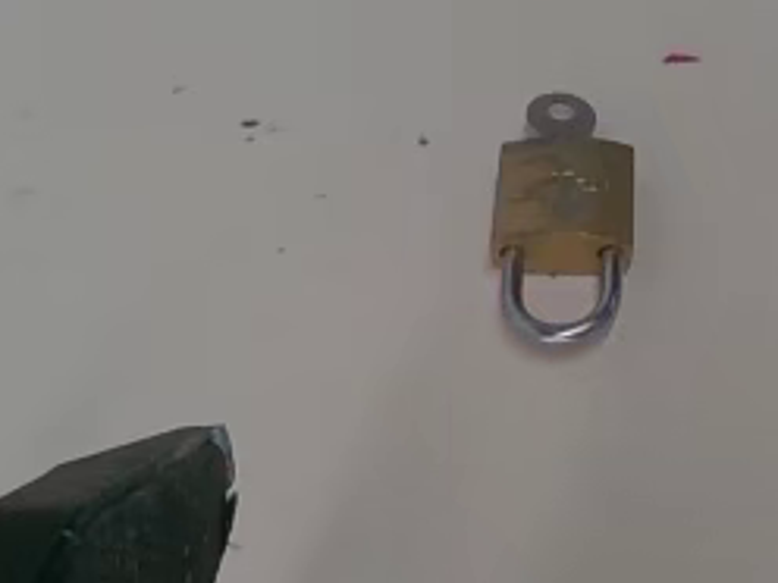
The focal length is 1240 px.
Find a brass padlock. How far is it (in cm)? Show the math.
Location: (563, 220)
Edge pixels: (494, 219), (632, 219)
Apparent span = 632 − 494 = 138 px
Physical span ≈ 2.3 cm
Distance = focal length × physical span / apparent span = 1240 × 2.3 / 138 = 20.7 cm
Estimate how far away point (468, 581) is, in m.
0.17
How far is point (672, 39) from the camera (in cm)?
23.2
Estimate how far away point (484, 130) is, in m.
0.22
